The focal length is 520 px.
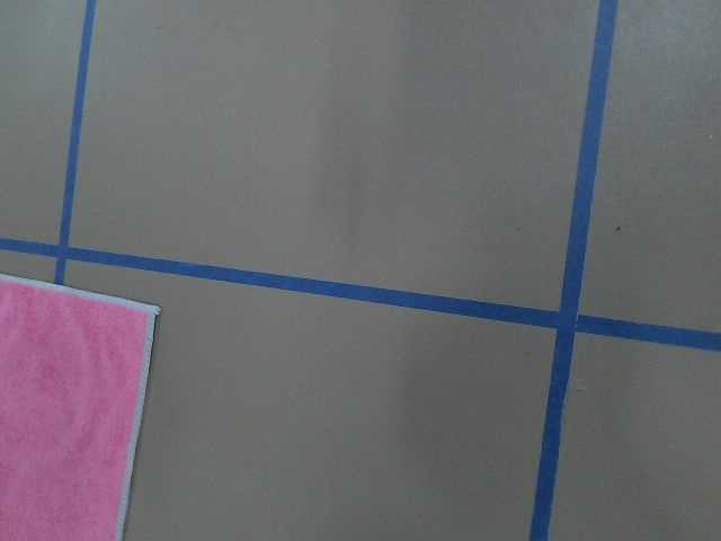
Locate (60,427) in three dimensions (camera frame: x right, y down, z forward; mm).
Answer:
(-245, 130, 423)

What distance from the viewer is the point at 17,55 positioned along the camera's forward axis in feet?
1.497

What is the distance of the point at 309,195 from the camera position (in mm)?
363

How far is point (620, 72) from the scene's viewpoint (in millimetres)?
303

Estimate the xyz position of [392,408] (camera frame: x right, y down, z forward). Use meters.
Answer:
(0.021, 0.091, 0.339)

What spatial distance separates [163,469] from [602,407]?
312 mm

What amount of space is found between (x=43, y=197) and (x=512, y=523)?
17.27 inches

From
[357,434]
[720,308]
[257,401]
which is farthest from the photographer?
[257,401]

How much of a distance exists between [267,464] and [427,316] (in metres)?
0.156

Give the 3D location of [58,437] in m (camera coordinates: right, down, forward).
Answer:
(-0.247, 0.138, 0.423)

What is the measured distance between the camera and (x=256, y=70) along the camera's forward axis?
1.245ft

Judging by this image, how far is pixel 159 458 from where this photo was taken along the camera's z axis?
15.56 inches

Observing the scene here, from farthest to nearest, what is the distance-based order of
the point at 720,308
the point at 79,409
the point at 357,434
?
1. the point at 79,409
2. the point at 357,434
3. the point at 720,308

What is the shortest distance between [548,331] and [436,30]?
0.670 feet

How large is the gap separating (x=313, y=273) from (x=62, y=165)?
24.7 centimetres

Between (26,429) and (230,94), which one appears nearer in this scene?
(230,94)

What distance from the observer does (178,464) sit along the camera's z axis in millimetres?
389

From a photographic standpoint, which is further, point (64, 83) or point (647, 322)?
point (64, 83)

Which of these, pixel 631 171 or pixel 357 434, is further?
pixel 357 434

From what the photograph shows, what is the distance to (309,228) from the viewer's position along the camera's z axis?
0.362m

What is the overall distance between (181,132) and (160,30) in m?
0.086

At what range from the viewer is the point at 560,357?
0.308 metres

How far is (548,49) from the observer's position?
31.6cm
